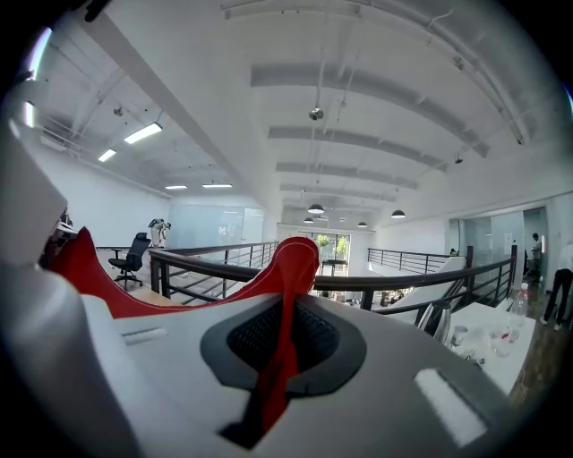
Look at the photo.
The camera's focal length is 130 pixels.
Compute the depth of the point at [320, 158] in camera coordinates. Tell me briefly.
It's about 3.85 m away.

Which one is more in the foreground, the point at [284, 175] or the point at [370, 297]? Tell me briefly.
Looks like the point at [370, 297].

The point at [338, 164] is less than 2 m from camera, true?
No.

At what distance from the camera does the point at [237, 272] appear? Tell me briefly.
About 0.72 m from the camera.

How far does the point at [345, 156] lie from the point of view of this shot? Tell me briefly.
3.59 m or so.

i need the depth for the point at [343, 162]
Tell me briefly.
Its depth is about 3.86 m.

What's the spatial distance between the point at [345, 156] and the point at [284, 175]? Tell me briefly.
Around 2.33 m, point to point.

